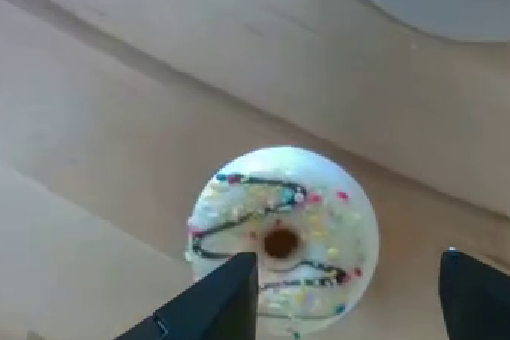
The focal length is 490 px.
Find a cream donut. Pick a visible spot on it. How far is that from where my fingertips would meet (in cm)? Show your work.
Where the fingertips would meet: at (361, 281), depth ≈ 10.9 cm
Cream donut: at (282, 205), depth ≈ 11.7 cm
Forward = object depth - fingertip depth = 11.7 - 10.9 = 0.8 cm
Right of the fingertips ≈ -1.8 cm
Down from the fingertips ≈ -1.7 cm
Total distance = √(forward² + right² + down²) = √(0.8² + (-1.8)² + (-1.7)²) = 2.6 cm
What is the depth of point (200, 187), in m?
0.140
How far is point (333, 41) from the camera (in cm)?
13.1
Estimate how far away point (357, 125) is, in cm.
13.2
